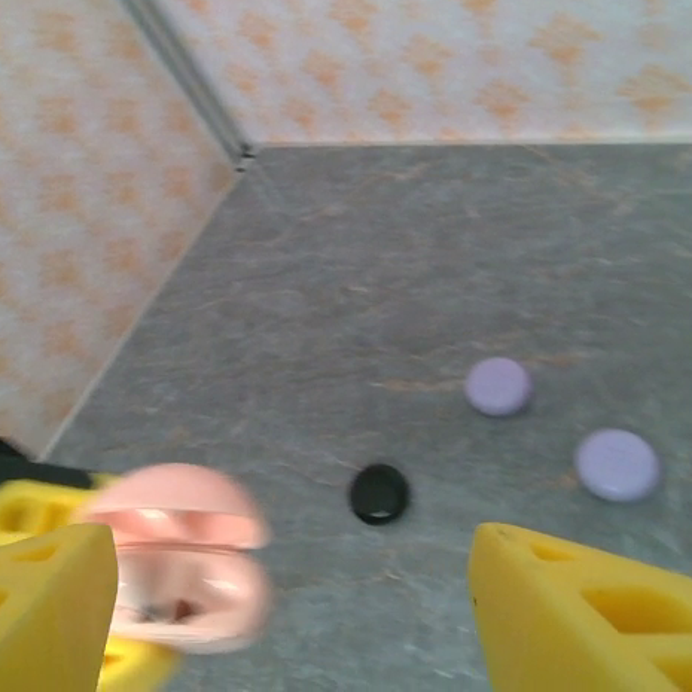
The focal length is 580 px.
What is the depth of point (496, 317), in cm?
52.0
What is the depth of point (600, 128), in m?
0.59
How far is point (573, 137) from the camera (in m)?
0.60
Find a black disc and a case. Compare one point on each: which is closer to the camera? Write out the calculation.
Black disc: at (378, 493), depth ≈ 45.7 cm
Case: at (180, 561), depth ≈ 14.8 cm
Compare the depths: 14.8 < 45.7
Closer: case
